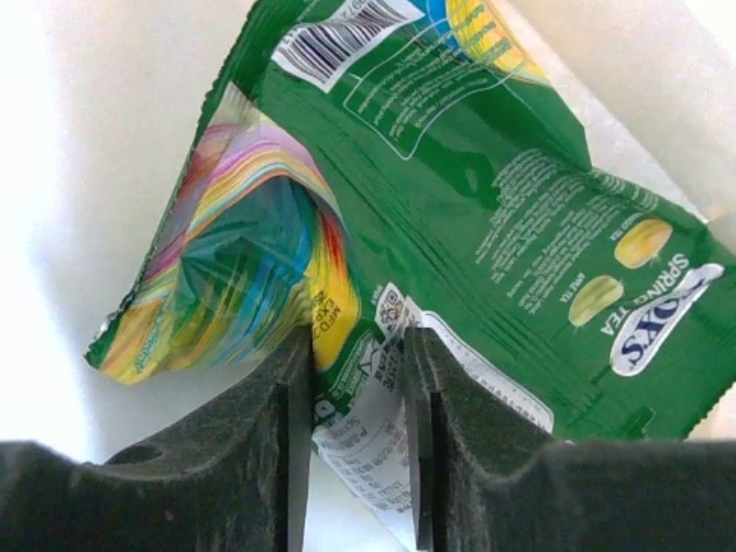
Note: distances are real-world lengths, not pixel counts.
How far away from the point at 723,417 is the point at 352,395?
0.17m

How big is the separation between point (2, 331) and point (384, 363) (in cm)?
9.1

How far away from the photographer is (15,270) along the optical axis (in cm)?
14.7

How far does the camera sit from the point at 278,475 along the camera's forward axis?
0.09 metres

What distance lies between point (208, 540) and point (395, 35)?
136 millimetres

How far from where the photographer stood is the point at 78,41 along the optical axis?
0.16 m

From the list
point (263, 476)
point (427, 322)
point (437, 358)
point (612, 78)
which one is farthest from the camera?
point (612, 78)

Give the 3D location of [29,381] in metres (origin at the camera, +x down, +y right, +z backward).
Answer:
(0.025, -0.081, -0.144)

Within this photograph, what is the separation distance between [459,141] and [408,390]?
72 mm

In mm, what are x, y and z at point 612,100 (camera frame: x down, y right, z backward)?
(-73, 102, -244)

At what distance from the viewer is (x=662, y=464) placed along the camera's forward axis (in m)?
0.03

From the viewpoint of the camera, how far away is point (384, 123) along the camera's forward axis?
152 mm

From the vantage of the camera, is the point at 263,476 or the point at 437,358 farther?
the point at 437,358

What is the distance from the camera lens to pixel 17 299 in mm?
146

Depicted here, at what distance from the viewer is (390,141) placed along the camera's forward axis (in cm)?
15.2

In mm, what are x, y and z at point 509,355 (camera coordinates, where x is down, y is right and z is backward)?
(22, 40, -166)

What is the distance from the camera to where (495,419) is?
0.285ft

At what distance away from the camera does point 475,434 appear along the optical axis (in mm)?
81

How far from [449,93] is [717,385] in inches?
5.12

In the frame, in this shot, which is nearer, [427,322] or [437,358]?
[437,358]

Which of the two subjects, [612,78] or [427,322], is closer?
[427,322]

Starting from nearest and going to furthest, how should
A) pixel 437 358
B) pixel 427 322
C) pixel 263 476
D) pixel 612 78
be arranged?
pixel 263 476 → pixel 437 358 → pixel 427 322 → pixel 612 78

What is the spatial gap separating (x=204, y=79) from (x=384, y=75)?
0.06 meters
